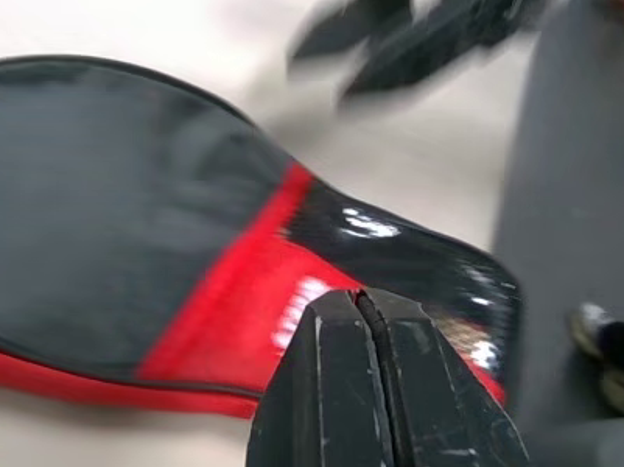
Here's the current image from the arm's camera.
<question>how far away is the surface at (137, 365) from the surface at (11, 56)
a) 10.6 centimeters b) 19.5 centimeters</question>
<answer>b)</answer>
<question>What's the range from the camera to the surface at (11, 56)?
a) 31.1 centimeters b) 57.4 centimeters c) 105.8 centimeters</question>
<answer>a)</answer>
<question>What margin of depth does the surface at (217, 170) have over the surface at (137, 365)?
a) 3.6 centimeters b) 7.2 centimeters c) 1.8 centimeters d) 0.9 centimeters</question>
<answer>b)</answer>
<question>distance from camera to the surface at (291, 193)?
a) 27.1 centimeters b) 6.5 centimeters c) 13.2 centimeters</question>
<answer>a)</answer>
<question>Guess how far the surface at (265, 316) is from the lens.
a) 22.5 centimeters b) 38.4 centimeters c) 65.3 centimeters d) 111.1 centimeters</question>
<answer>a)</answer>
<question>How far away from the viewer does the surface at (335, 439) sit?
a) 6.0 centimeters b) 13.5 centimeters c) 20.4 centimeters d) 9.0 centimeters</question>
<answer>a)</answer>
